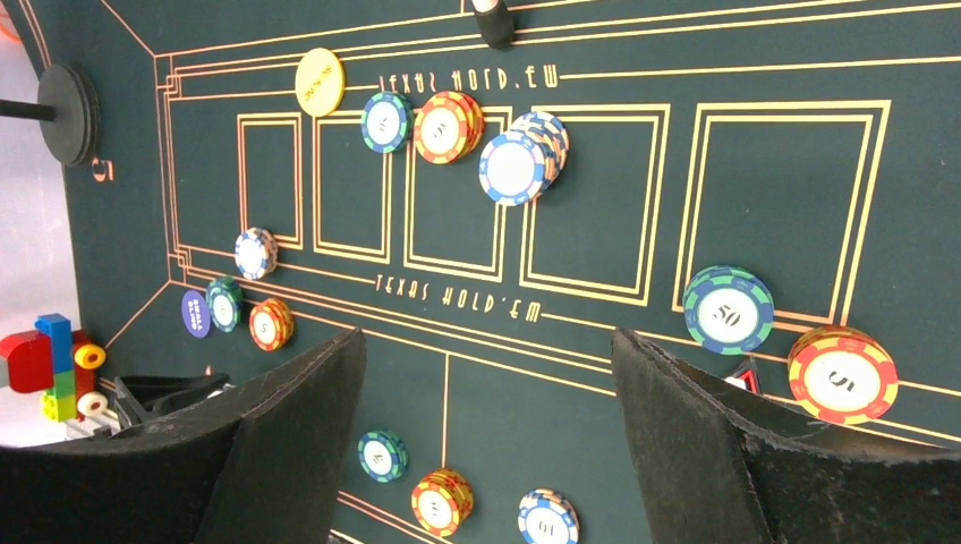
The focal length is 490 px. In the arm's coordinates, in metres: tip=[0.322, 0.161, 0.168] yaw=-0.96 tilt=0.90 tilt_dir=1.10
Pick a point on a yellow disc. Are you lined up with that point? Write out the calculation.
Yellow disc: at (319, 82)
Going straight down, the gripper lands at: (620, 312)
Offset right in the image ≈ -0.219 m
Offset up in the image ≈ 0.160 m
Image right, in the arm's axes = (cos(yaw), sin(yaw)) = (cos(-0.96), sin(-0.96)) = (0.574, -0.819)
Image up, in the arm's axes = (-sin(yaw), cos(yaw)) = (0.819, 0.574)
Move = offset right * image right + offset up * image up = -0.219 * (0.574, -0.819) + 0.160 * (0.819, 0.574) = (0.005, 0.271) m
Target = tip + move = (0.322, 0.161) + (0.005, 0.271) = (0.327, 0.432) m
Distance to move = sqrt(0.005^2 + 0.271^2) = 0.271 m
Lined up (within 0.02 m)? 0.271 >= 0.02, so no
